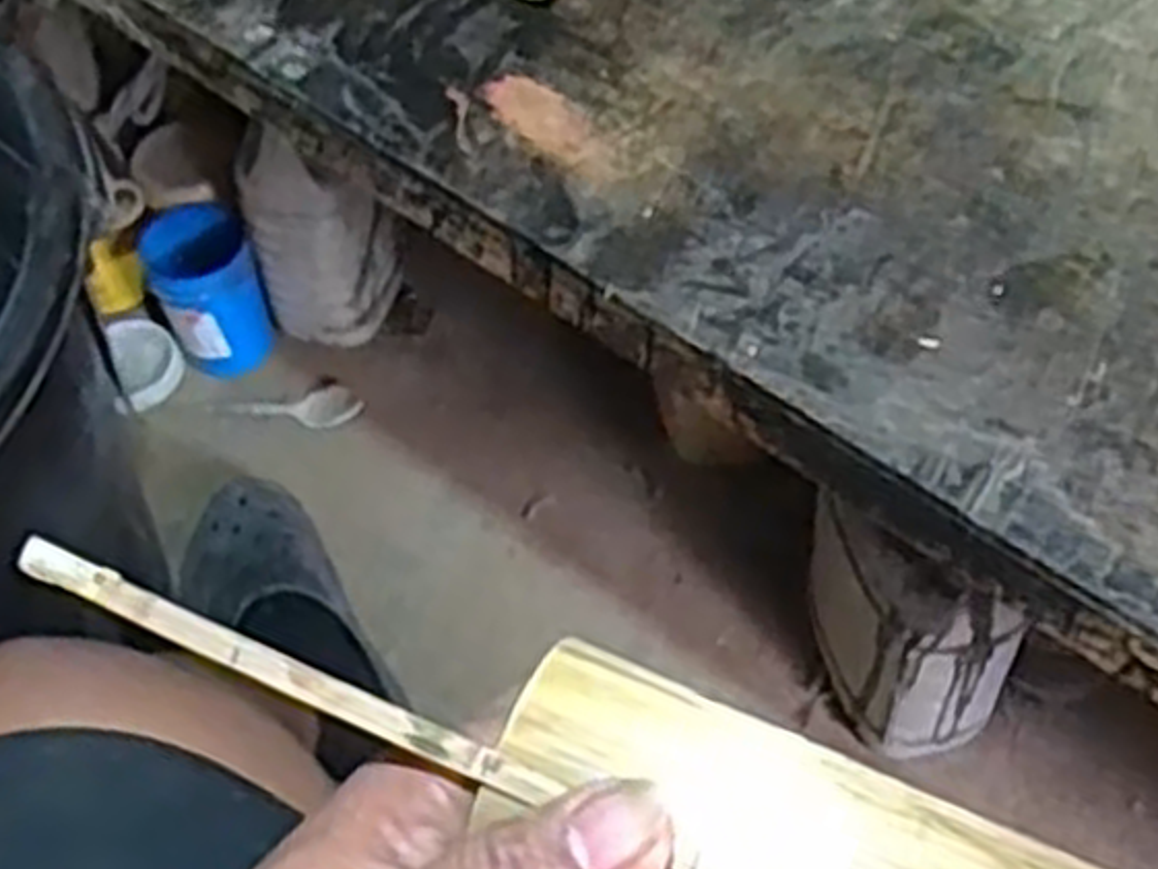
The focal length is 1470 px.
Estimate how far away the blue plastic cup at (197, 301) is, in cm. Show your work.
Endpoints: (176, 206), (238, 377)
Actual size ≈ 15.7 cm
Size in pixels = √((238 − 176)² + (377 − 206)²) = 182 px
Depth = focal length × actual size ÷ size in pixels = 1470 × 15.7 ÷ 182 = 126.8 cm
